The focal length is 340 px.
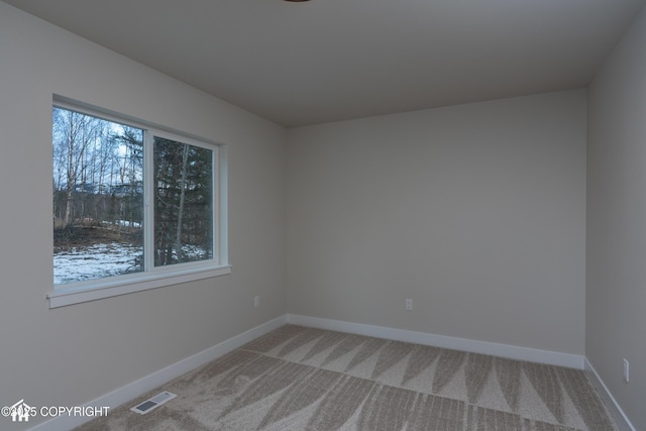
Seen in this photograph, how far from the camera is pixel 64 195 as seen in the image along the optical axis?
2258mm

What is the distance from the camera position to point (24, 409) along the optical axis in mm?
1921

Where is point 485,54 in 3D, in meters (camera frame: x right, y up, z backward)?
(1.15, 1.15, -2.43)

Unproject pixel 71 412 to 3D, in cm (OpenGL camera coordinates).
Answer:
(-156, -122, -212)

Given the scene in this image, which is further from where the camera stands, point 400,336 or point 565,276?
point 400,336

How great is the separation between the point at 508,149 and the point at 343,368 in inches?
101

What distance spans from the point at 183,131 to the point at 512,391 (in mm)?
3390

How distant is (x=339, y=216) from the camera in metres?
4.12

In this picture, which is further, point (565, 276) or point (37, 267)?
point (565, 276)

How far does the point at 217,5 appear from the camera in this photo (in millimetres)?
1888

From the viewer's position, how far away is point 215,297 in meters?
3.29

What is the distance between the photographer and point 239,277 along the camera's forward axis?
11.8ft

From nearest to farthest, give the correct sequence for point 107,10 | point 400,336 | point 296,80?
point 107,10 → point 296,80 → point 400,336

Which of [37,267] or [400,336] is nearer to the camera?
[37,267]

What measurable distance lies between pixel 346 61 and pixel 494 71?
119cm

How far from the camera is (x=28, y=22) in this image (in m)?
1.96

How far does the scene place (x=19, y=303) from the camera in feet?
6.30

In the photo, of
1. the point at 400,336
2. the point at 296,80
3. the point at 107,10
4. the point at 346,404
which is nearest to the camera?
the point at 107,10

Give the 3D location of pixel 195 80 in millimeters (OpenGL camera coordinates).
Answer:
(-1079, 1143, -2891)

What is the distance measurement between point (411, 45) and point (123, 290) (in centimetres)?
264

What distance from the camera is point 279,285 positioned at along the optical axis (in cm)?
430

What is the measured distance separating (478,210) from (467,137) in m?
0.75

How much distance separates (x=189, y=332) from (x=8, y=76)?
2.19m
